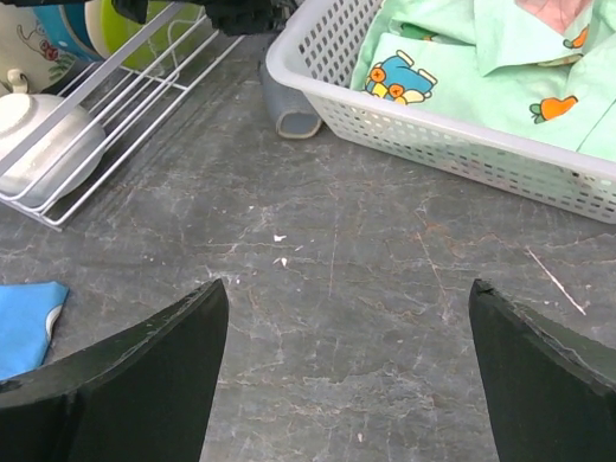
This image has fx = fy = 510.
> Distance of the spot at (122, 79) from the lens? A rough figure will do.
63 cm
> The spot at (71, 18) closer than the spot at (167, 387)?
No
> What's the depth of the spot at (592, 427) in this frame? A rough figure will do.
7 cm
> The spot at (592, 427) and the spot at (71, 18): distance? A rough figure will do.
58 cm
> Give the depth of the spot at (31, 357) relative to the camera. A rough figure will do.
43 cm
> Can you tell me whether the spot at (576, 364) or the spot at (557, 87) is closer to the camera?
The spot at (576, 364)
